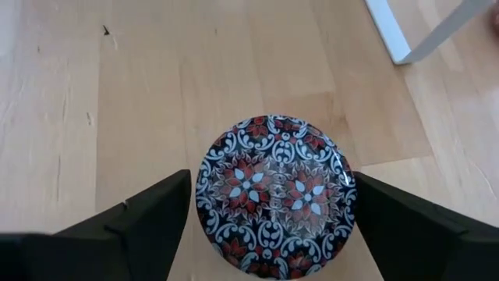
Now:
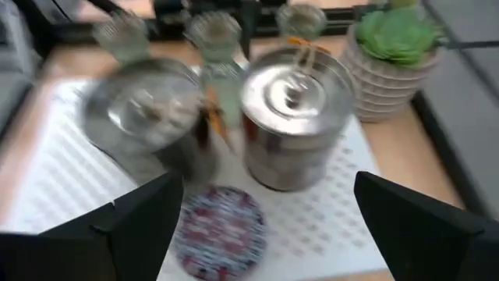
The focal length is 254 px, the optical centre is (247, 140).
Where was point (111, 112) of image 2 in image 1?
out of view
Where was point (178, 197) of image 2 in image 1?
on the gripper
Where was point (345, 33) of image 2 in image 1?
out of view
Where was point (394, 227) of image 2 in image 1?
on the gripper
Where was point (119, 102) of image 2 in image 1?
out of view
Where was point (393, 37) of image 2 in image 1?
out of view
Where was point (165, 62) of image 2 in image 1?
out of view
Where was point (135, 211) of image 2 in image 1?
on the gripper
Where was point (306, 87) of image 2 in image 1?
out of view
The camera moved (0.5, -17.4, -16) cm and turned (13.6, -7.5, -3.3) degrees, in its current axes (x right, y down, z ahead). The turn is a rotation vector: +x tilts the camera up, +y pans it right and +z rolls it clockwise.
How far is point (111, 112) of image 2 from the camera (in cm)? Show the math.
Match in image 1: out of view, so can't triangulate
Estimated depth ≈ 15.4 cm
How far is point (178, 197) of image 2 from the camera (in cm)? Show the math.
Match in image 1: it moves with the camera, so can't triangulate
Estimated depth ≈ 10.0 cm
